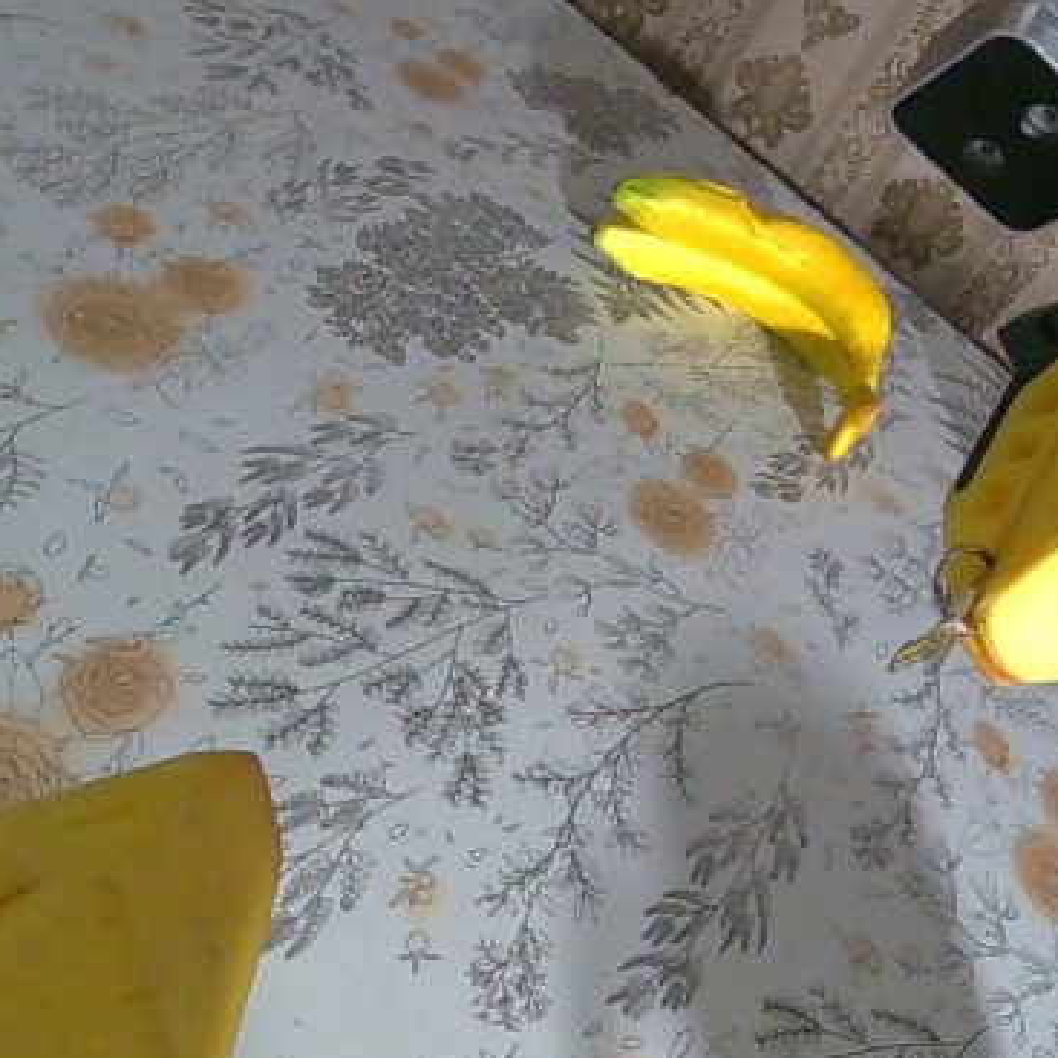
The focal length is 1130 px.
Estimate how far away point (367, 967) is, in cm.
28.1
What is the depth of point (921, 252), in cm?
80.2
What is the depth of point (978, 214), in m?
0.773
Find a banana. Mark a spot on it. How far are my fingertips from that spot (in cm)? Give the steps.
Where the fingertips would meet: at (717, 799), depth ≈ 9.4 cm
Banana: at (701, 240), depth ≈ 56.7 cm
Forward = object depth - fingertip depth = 56.7 - 9.4 = 47.3 cm
Right of the fingertips ≈ 0.1 cm
Down from the fingertips ≈ -10.9 cm
Distance = sqrt(forward^2 + right^2 + down^2) = sqrt(47.3^2 + 0.1^2 + (-10.9)^2) = 48.5 cm
